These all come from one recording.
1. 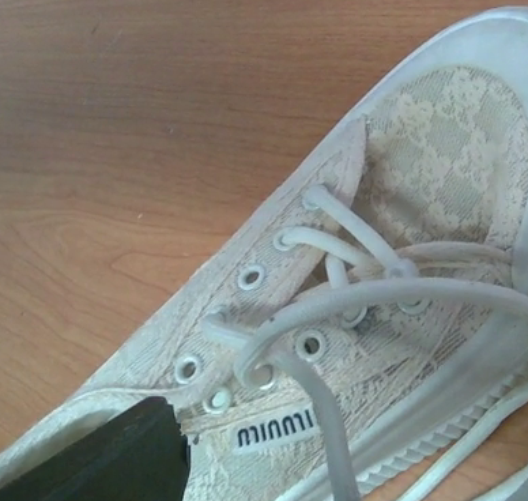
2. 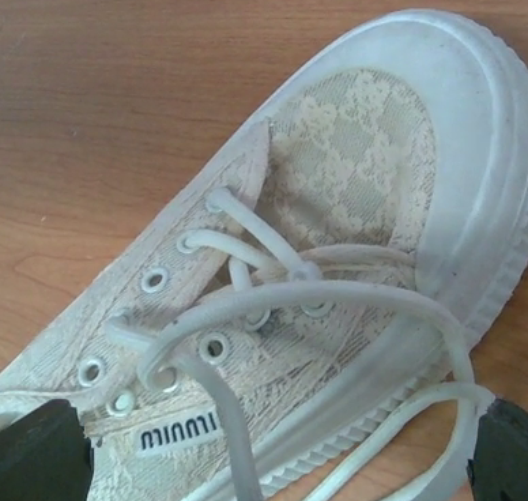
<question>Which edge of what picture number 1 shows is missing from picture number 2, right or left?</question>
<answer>left</answer>
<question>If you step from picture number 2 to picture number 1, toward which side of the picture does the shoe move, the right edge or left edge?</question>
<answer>right edge</answer>
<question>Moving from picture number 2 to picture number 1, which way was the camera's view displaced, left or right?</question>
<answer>left</answer>
